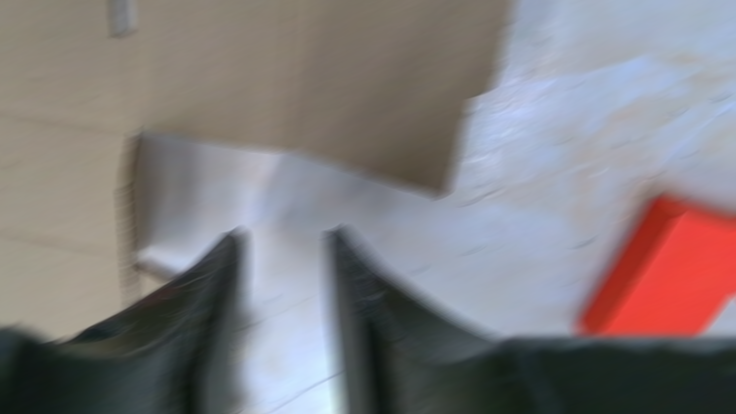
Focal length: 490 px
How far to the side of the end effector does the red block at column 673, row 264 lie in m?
0.11 right
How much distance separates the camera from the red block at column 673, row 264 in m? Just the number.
0.13
